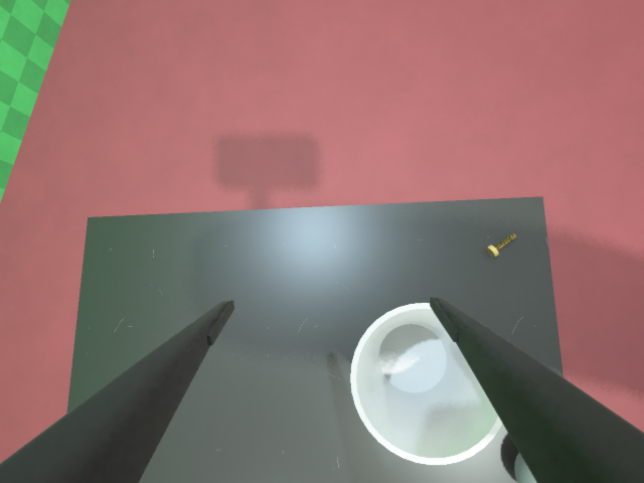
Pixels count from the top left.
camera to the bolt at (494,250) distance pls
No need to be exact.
Roughly 290 millimetres from the viewpoint.
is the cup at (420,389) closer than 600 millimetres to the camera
yep
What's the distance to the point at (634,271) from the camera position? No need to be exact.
282 millimetres, roughly.
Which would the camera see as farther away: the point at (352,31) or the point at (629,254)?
The point at (352,31) is farther.
